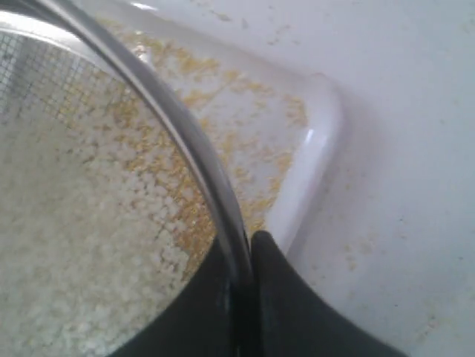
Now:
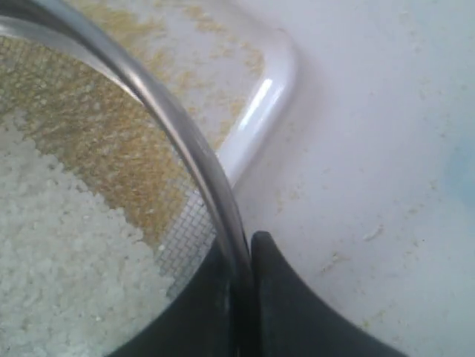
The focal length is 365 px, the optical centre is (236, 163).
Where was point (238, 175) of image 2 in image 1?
[294, 232]
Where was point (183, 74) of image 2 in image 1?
[227, 136]
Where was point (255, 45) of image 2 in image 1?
[294, 96]
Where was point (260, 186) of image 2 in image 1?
[324, 241]
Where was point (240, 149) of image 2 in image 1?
[295, 203]
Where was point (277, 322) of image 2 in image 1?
on the gripper
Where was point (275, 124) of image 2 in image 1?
[330, 173]
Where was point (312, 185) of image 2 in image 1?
[387, 236]
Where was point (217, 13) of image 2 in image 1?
[251, 73]
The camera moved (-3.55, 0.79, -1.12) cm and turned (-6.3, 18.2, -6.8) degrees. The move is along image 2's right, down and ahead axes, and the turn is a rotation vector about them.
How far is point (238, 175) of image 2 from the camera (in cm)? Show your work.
In image 1: (294, 232)
Lens distortion: small
Without the rotation = (294, 232) rotated by (6.3, -18.2, 6.8) degrees = (171, 190)
Parallax in x = 171 - 238 = -67 px
Pixels from centre = 171 - 236 = -65 px
Depth = (focal length · move right - pixels from centre · move ahead) / parallax = (365 · (-3.55) - (-65) · (-1.12)) / (-67) = (-1295.75 - 72.8) / (-67) = -1368.55 / (-67) = 20.4 cm
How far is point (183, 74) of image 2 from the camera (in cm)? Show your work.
In image 1: (227, 136)
Lens distortion: small
Without the rotation = (227, 136) rotated by (6.3, -18.2, 6.8) degrees = (111, 84)
Parallax in x = 111 - 183 = -72 px
Pixels from centre = 111 - 236 = -125 px
Depth = (focal length · move right - pixels from centre · move ahead) / parallax = (365 · (-3.55) - (-125) · (-1.12)) / (-72) = (-1295.75 - 140) / (-72) = -1435.75 / (-72) = 19.9 cm
